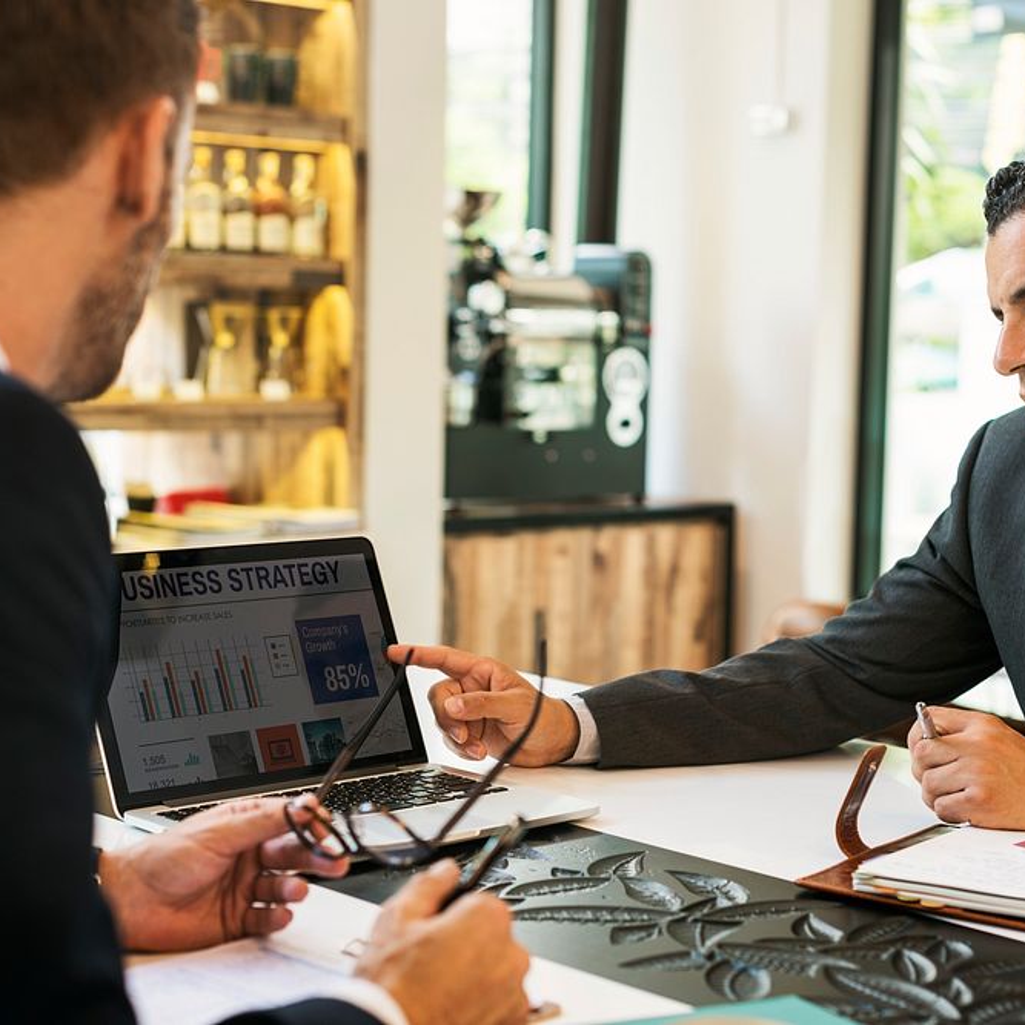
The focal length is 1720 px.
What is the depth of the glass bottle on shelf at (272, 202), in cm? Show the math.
Endpoints: (270, 151), (273, 254)
Actual span ≈ 25.5 cm
Apparent span = sqrt((273 - 270)^2 + (254 - 151)^2) = 103 px
Distance = focal length * actual span / apparent span = 1720 * 25.5 / 103 = 425.8 cm
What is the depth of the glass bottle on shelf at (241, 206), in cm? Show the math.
Endpoints: (237, 148), (240, 252)
Actual span ≈ 25.6 cm
Apparent span = sqrt((240 - 237)^2 + (252 - 148)^2) = 104 px
Distance = focal length * actual span / apparent span = 1720 * 25.6 / 104 = 423.4 cm
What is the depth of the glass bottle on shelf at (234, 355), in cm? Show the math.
Endpoints: (232, 300), (228, 397)
Actual span ≈ 24.5 cm
Apparent span = sqrt((232 - 228)^2 + (397 - 300)^2) = 97 px
Distance = focal length * actual span / apparent span = 1720 * 24.5 / 97 = 434.4 cm
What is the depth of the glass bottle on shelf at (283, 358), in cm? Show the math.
Endpoints: (284, 305), (277, 400)
Actual span ≈ 24.4 cm
Apparent span = sqrt((284 - 277)^2 + (400 - 305)^2) = 95 px
Distance = focal length * actual span / apparent span = 1720 * 24.4 / 95 = 441.8 cm
